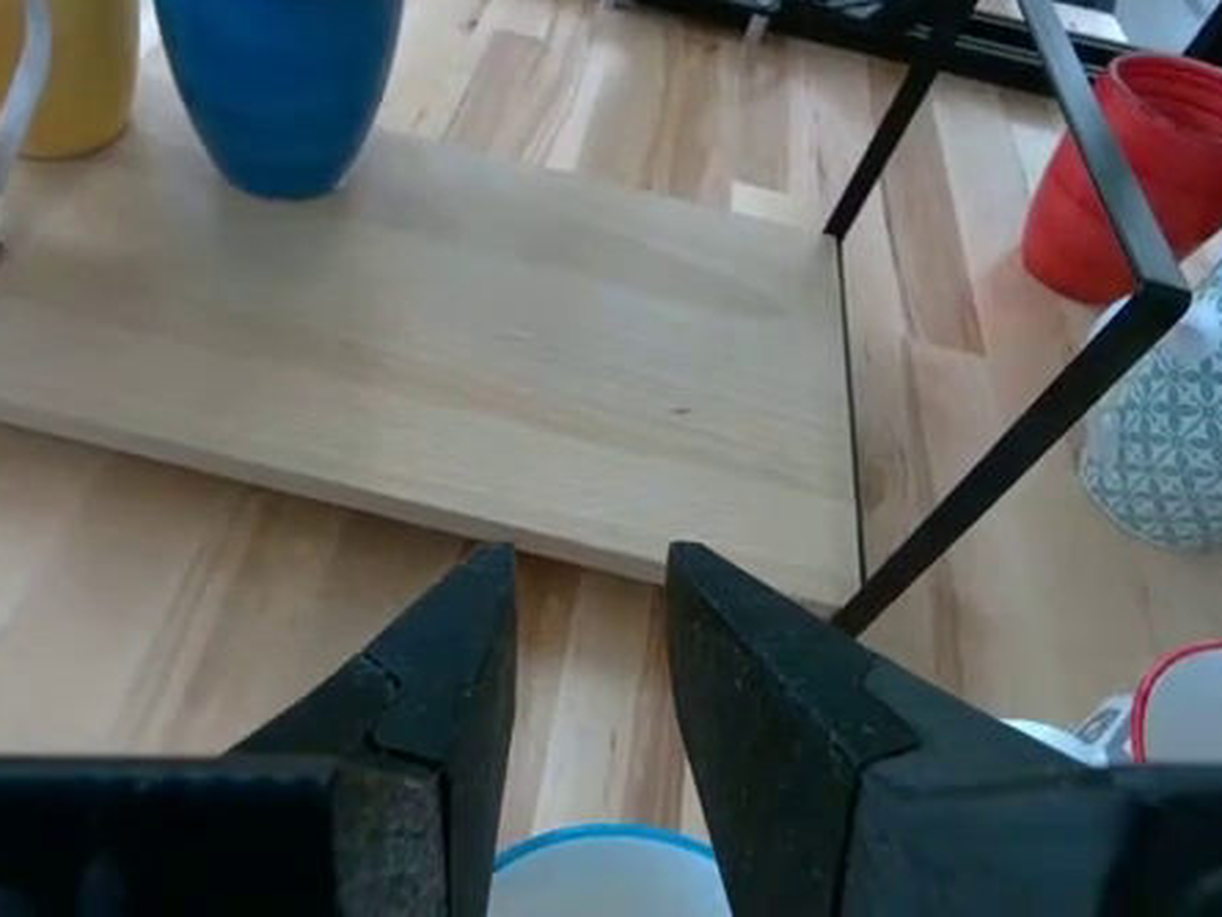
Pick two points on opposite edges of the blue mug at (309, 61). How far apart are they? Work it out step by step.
Real size ~ 7.7 cm
Edges: (169, 61), (389, 61)
Size in pixels = 389 - 169 = 220 px
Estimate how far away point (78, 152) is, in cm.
36.9
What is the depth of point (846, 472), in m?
0.319
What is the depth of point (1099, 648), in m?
0.336
